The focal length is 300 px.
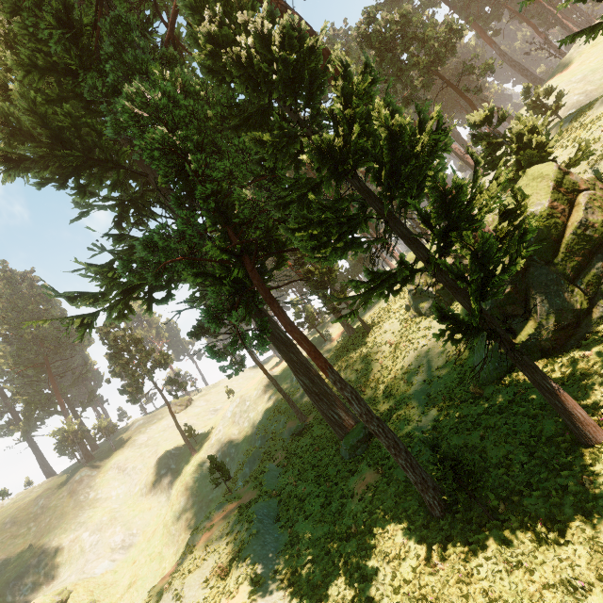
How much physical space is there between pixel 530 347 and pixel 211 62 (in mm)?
19002

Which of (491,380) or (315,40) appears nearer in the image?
(315,40)

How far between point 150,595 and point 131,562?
1777 centimetres

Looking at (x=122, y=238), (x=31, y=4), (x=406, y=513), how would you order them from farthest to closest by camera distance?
(x=122, y=238) > (x=31, y=4) > (x=406, y=513)

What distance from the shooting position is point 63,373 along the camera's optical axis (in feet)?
231

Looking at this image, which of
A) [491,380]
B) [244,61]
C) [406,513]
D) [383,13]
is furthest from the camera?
[383,13]

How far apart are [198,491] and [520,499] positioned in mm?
36634

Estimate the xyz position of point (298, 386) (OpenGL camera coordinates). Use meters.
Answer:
(-0.42, -10.90, -38.53)

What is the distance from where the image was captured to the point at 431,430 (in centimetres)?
1728

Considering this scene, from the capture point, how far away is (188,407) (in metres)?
68.2

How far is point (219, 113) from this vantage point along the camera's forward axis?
1467cm

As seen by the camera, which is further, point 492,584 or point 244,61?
point 244,61

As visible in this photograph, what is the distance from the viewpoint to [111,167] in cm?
2422

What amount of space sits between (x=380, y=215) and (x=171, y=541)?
40.7m

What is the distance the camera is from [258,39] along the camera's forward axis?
1089 cm

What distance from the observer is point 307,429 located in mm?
28062

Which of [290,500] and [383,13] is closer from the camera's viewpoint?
[290,500]

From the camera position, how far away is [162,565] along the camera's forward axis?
31172mm

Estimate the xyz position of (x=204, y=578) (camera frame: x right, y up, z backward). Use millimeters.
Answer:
(-5560, -15976, -17359)

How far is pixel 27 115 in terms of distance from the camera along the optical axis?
21422 millimetres

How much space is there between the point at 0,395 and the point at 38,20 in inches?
3695

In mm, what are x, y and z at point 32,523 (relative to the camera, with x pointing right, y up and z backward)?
(-41961, -34612, -47031)

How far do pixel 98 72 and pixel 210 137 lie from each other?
10.3m
